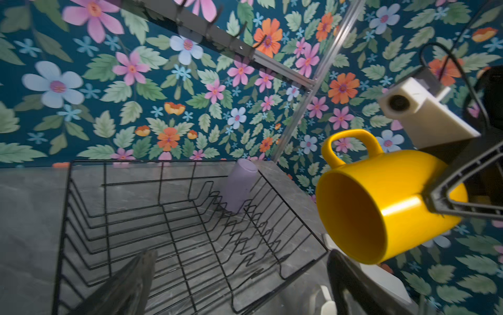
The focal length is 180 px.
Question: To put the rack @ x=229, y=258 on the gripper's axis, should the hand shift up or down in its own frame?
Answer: Shift down.

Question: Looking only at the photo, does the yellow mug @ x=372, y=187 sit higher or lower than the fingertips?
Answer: In the photo, the yellow mug @ x=372, y=187 appears higher than the fingertips.

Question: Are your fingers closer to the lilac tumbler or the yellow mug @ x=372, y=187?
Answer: The yellow mug.

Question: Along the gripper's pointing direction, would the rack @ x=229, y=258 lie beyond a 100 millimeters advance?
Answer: Yes.

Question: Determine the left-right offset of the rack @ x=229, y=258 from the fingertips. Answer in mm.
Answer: Best guess: 25 millimeters left.

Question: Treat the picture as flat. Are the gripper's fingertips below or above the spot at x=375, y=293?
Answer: In the picture, the gripper's fingertips are above the spot at x=375, y=293.

